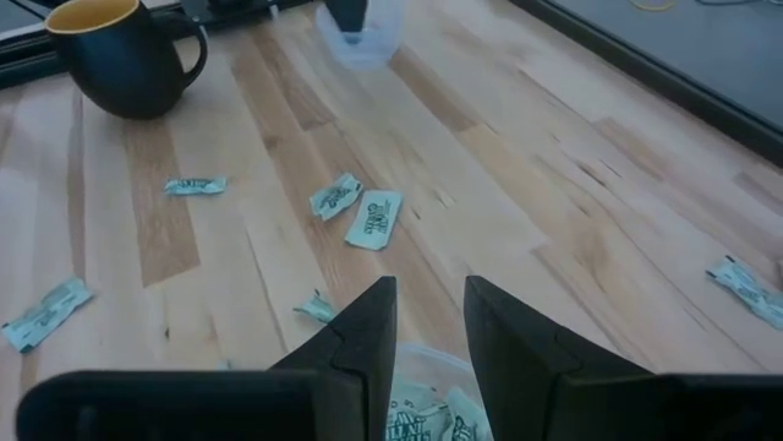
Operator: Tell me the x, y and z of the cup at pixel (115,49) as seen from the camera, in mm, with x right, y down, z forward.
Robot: [-273, -171, 389]
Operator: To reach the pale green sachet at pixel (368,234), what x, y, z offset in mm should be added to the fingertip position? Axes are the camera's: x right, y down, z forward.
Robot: [-31, -9, 228]
